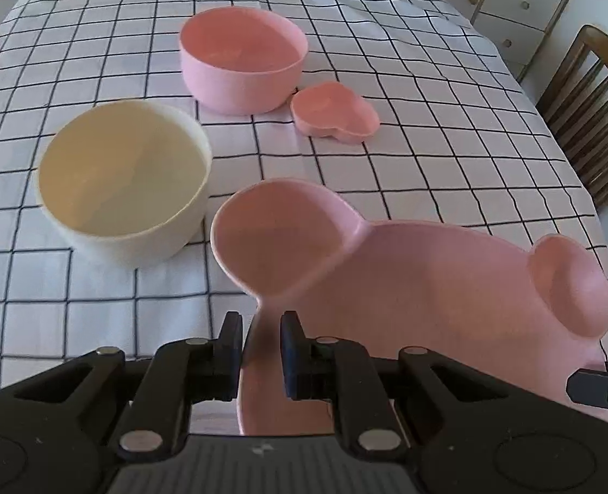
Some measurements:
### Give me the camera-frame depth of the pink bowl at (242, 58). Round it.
36 cm or so.

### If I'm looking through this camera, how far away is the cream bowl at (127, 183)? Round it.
About 28 cm.

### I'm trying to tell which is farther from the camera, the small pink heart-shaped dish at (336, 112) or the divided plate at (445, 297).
The small pink heart-shaped dish is more distant.

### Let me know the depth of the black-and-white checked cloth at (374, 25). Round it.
Depth: 46 cm.

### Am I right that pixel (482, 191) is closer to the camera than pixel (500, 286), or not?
no

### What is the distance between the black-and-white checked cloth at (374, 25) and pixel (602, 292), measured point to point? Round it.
roughly 42 cm

